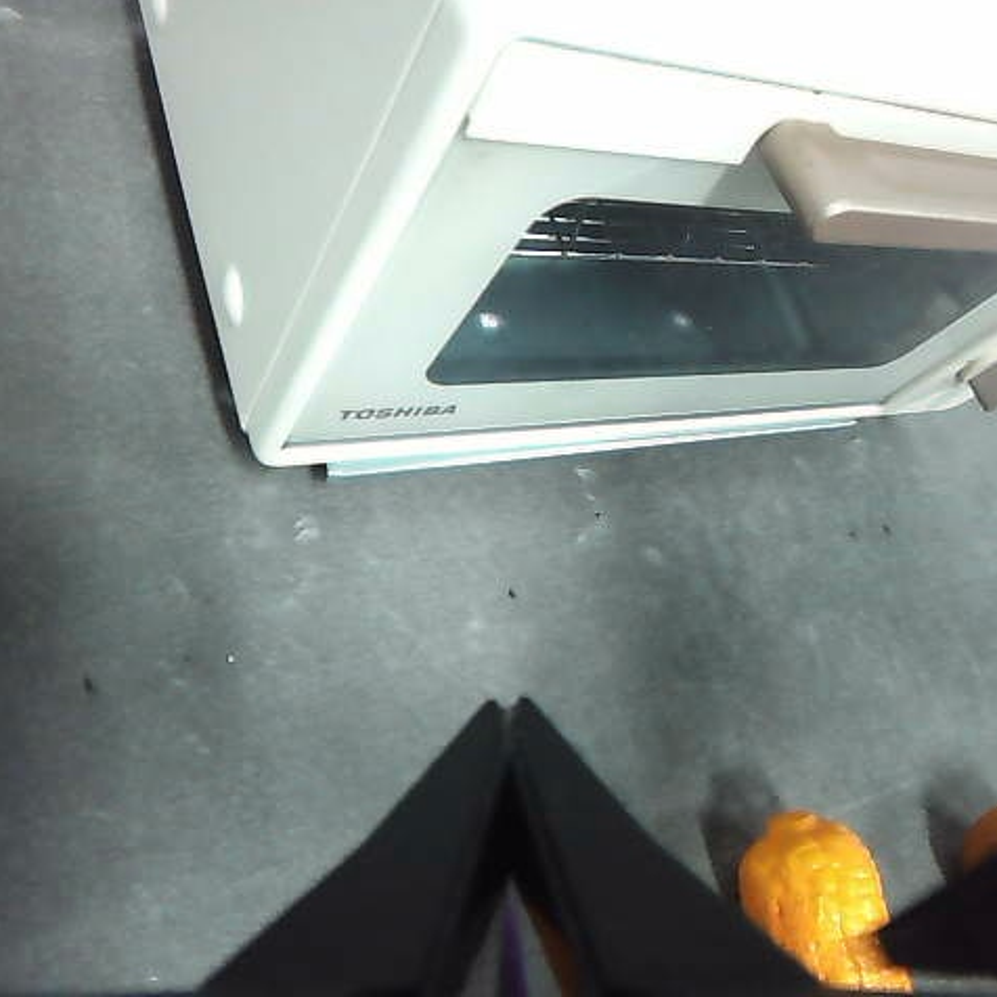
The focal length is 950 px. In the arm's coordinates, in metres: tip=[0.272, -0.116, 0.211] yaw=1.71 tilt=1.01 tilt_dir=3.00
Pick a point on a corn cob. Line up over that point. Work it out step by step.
Corn cob: pixel (809, 897)
Where the gripper would land: (238, 949)
Offset right in the picture ~ 0.176 m
Offset up in the picture ~ 0.021 m
Picture right, in the arm's axes = (cos(yaw), sin(yaw)) = (cos(1.71), sin(1.71)) = (-0.139, 0.990)
Picture up, in the arm's axes = (-sin(yaw), cos(yaw)) = (-0.990, -0.139)
Move = offset right * picture right + offset up * picture up = 0.176 * (-0.139, 0.990) + 0.021 * (-0.990, -0.139) = (-0.045, 0.171) m
Goal = tip + move = (0.272, -0.116) + (-0.045, 0.171) = (0.227, 0.055) m
Distance to move = sqrt((-0.045)**2 + 0.171**2) = 0.177 m
Lined up before the move (within 0.02 m)? 0.177 >= 0.02, so no
